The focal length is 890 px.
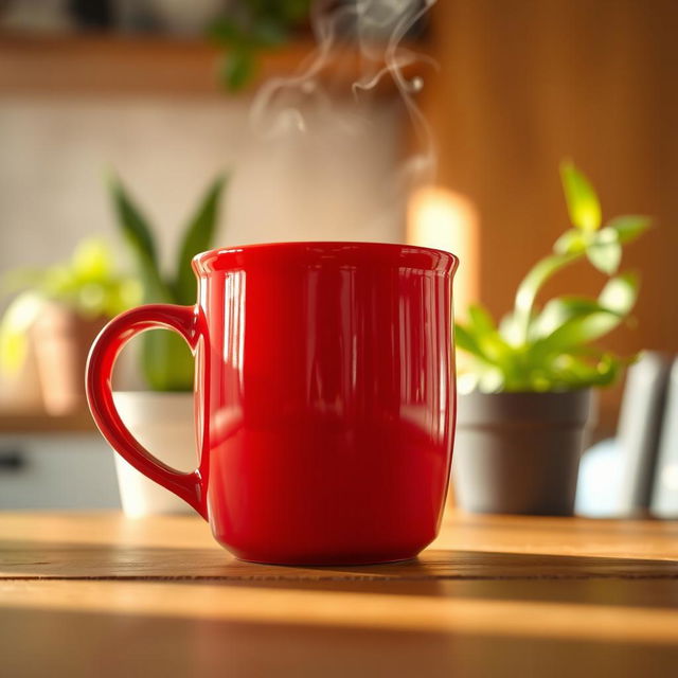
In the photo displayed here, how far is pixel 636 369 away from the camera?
1562mm

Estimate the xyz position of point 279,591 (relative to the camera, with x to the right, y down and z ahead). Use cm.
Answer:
(-2, 9, 33)

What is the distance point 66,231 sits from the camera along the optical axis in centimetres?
230

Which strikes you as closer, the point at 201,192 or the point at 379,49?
the point at 379,49

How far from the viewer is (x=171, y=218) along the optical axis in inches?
91.4

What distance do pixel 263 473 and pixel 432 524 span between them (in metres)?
0.08

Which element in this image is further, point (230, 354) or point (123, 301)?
point (123, 301)

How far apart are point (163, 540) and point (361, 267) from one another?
20 cm

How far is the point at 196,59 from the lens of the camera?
194cm

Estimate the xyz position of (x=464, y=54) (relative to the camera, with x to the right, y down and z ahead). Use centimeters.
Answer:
(26, -60, 186)

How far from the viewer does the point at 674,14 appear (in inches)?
73.2

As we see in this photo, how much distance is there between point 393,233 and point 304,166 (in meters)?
0.29

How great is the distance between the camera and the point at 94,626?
277 millimetres

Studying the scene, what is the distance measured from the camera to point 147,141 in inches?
91.5

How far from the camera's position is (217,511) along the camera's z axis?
403 mm

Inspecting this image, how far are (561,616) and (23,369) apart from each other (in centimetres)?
191

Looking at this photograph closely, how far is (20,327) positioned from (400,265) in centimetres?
147

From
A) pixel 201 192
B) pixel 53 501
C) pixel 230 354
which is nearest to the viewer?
pixel 230 354

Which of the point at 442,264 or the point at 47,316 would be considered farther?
the point at 47,316

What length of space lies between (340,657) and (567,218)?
1701 millimetres

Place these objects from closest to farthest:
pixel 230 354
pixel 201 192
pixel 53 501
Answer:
pixel 230 354
pixel 53 501
pixel 201 192

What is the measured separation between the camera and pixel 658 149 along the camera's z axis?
1.86 metres

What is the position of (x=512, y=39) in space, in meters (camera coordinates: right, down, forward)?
(0.36, -0.63, 1.86)
